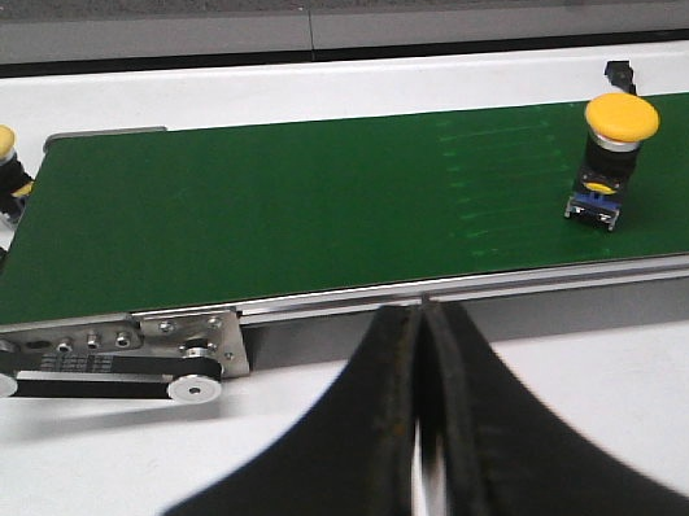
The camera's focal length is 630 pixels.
1. Before I do anything, I need to know how wide the yellow button at [620, 117] is. Measure in cm. Round it. Tell me briefly.
The yellow button at [620, 117] has a width of 4 cm.
2. Checking: how far is the yellow button at [620, 117] from my camera right now? Measure in cm. Round it. Tell me briefly.
The estimated depth of the yellow button at [620, 117] from the camera is 35 cm.
